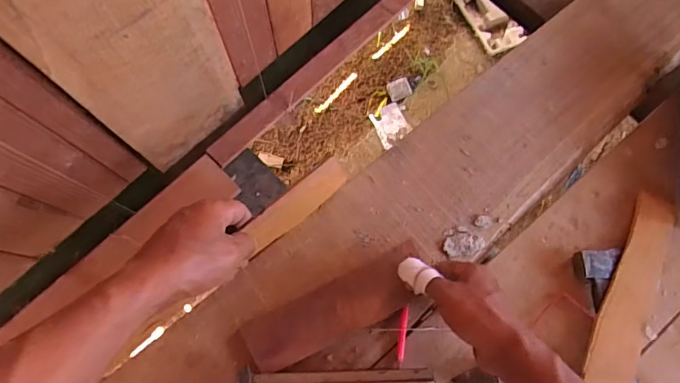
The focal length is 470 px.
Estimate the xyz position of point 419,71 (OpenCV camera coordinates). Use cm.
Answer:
(27.0, -40.8, 158.5)

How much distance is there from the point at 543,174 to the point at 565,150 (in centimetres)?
4.4

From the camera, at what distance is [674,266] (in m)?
0.57

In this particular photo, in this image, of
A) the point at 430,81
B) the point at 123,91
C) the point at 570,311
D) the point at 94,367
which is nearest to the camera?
the point at 94,367

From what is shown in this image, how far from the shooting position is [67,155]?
45.2cm

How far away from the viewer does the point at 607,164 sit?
58.8cm

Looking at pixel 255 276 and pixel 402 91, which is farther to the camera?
pixel 402 91

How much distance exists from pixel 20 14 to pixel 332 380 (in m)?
0.43

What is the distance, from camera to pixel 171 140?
0.55 metres

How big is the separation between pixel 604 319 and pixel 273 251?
387 mm

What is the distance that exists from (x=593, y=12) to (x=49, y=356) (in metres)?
0.74

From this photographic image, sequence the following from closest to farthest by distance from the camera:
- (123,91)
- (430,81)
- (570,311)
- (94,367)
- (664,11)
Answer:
(94,367), (123,91), (570,311), (664,11), (430,81)

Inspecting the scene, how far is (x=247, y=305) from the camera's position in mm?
549

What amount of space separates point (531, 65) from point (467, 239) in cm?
26.3

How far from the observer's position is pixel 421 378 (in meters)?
0.51

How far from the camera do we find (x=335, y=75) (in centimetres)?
158.7

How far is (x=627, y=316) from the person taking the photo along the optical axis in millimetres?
529

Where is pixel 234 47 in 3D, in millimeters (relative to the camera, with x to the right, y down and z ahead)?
(-121, -165, 536)

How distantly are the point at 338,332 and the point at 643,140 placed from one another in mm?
456

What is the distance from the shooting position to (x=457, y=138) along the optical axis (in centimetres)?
60.6

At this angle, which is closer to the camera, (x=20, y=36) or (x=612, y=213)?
(x=20, y=36)

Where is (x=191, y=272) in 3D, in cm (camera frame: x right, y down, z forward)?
(-11.8, 6.4, 37.0)

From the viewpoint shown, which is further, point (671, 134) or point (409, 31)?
point (409, 31)
